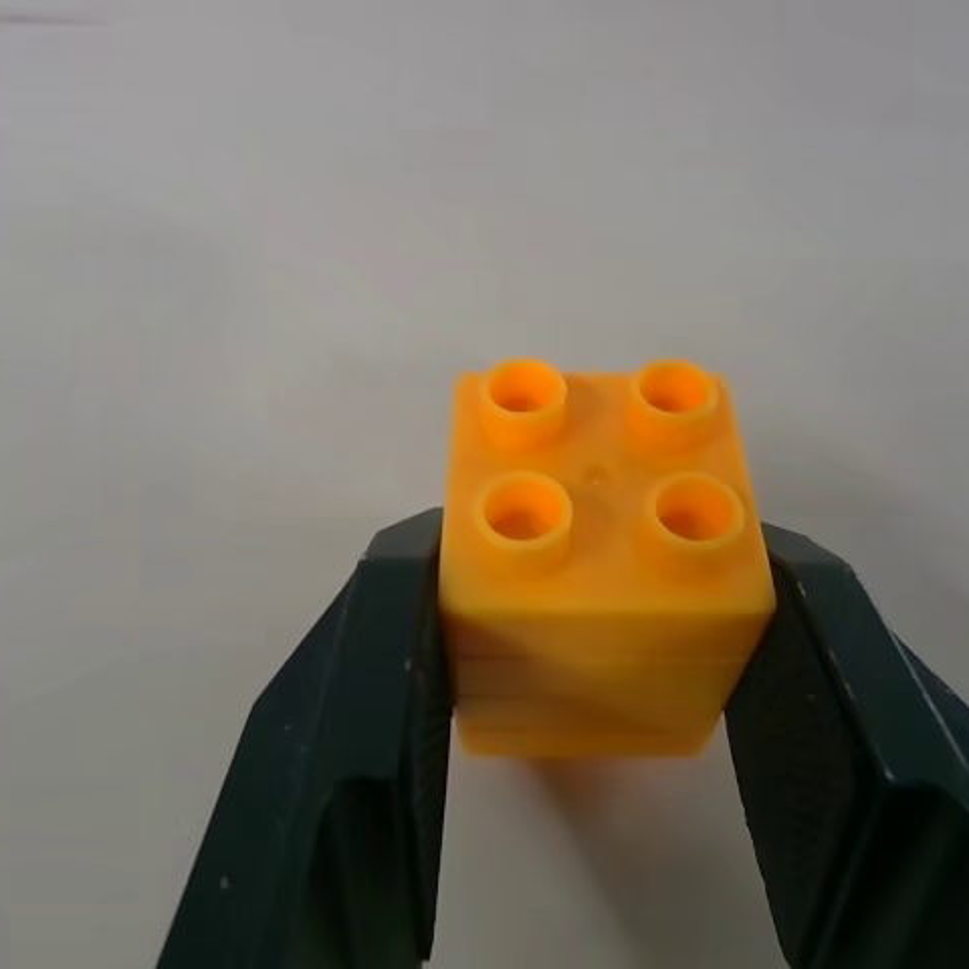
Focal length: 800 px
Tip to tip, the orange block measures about 0.044 meters.
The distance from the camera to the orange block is 0.076 meters.
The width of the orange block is 0.031 meters.
